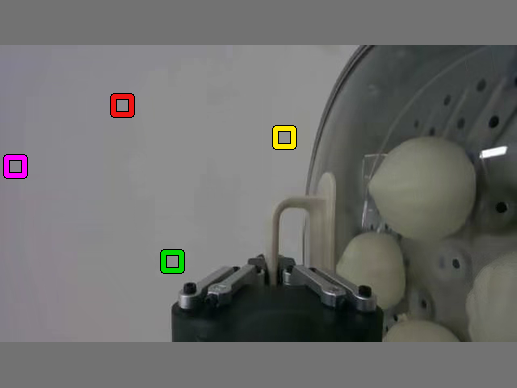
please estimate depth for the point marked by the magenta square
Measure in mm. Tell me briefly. I'd estimate 428 mm.
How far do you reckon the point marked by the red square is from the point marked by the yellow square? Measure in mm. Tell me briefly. About 278 mm.
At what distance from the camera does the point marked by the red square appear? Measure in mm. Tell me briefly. 441 mm or so.
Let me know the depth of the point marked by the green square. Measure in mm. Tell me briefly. Close to 452 mm.
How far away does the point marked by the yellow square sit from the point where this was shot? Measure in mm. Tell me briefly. 461 mm, roughly.
